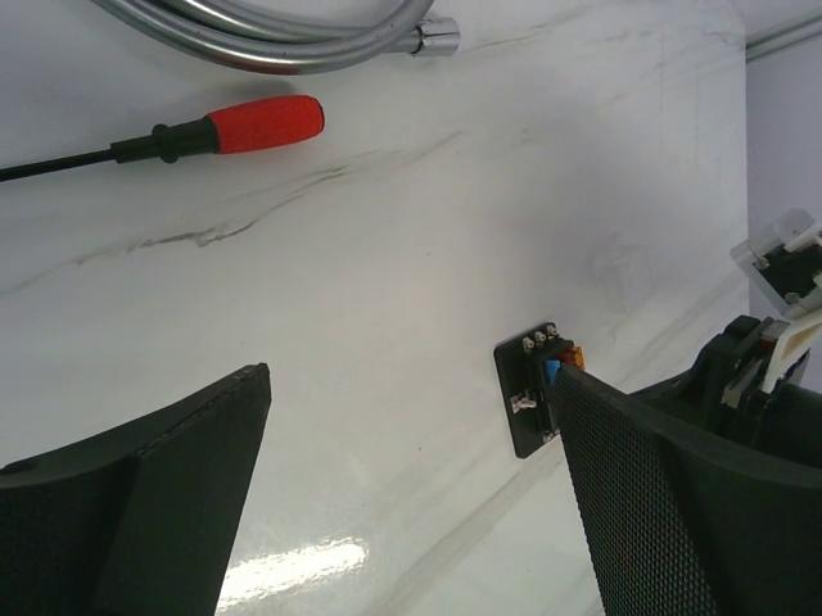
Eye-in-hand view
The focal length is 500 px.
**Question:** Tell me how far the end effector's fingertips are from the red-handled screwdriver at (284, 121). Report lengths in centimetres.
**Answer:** ~15.1 centimetres

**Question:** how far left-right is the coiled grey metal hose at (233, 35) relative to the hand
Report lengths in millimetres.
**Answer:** left: 76 millimetres

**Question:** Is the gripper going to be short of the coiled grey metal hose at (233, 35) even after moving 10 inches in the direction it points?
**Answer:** no

